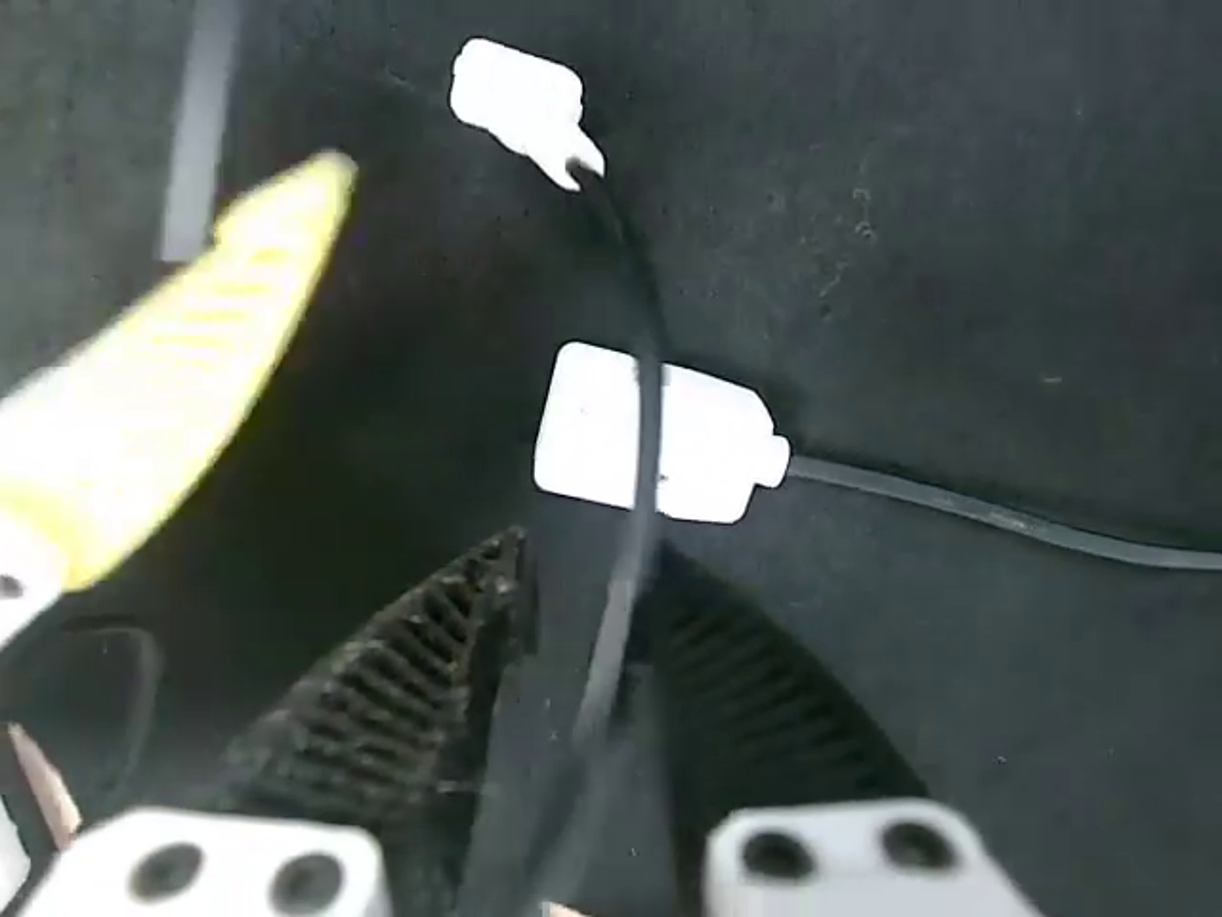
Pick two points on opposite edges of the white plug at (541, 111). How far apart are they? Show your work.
Real span: about 3.4 cm
Edges: (459, 57), (600, 151)
Span in the image = sqrt((600 - 459)^2 + (151 - 57)^2) = 169 px
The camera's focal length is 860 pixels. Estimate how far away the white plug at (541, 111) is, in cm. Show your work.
Distance from the camera = focal length * real span / span in the image = 860 * 3.4 / 169 = 17.3 cm
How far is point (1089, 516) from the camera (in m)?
0.207
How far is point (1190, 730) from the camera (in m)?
0.228
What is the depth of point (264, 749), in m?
0.087
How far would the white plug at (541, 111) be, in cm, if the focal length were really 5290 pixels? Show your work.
Distance from the camera = focal length * real span / span in the image = 5290 * 3.4 / 169 = 106.4 cm
